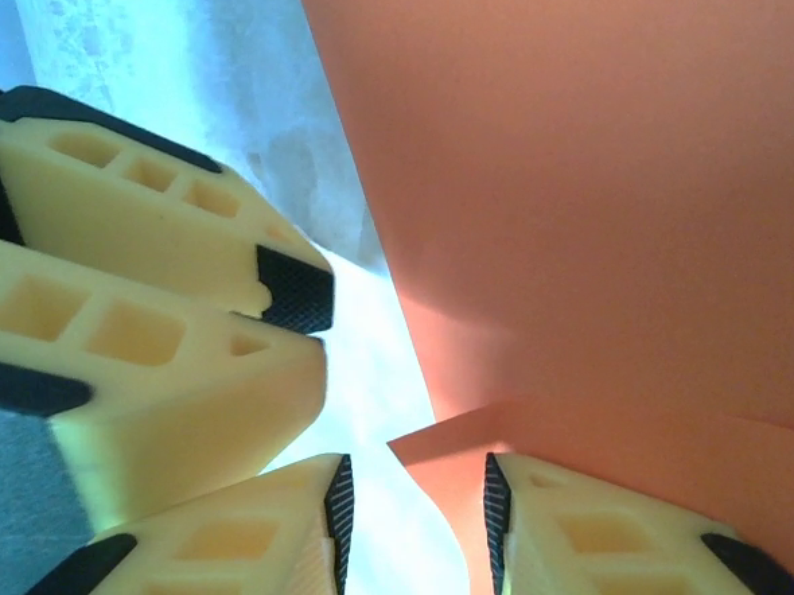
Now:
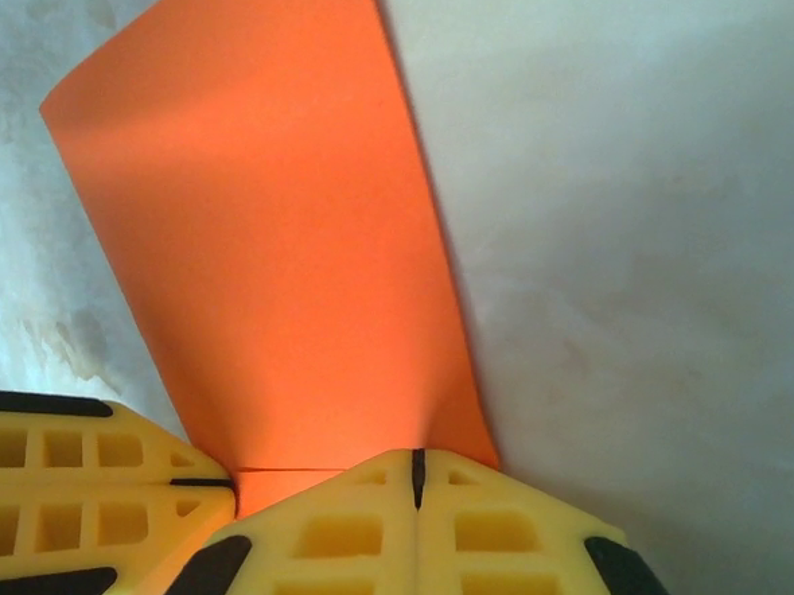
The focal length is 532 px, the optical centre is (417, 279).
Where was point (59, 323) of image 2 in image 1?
[252, 154]
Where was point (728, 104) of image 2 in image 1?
out of view
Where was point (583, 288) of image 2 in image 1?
out of view
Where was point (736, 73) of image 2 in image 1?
out of view
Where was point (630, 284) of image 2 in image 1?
out of view
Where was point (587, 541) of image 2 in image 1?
on the gripper
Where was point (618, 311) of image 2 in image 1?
out of view
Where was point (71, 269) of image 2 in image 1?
[278, 75]
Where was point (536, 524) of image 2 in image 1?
on the gripper
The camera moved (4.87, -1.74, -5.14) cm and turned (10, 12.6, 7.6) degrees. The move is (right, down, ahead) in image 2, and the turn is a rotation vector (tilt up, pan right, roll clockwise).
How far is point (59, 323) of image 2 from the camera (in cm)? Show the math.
In image 1: (252, 154)
Lens distortion: small
Without the rotation = (252, 154) rotated by (-10, -12.6, -7.6) degrees = (107, 274)
Shift in y = 274 − 323 = -49 px
Pixels from centre = 274 − 279 = -5 px
Depth = (focal length × move down − pixels from centre × move ahead) / shift = (532 × (-1.74) − (-5) × (-5.14)) / (-49) = (-925.68 − 25.7) / (-49) = -951.38 / (-49) = 19.4 cm
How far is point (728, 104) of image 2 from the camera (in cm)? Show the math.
In image 1: out of view, so can't triangulate
Depth by eye ≈ 5.7 cm
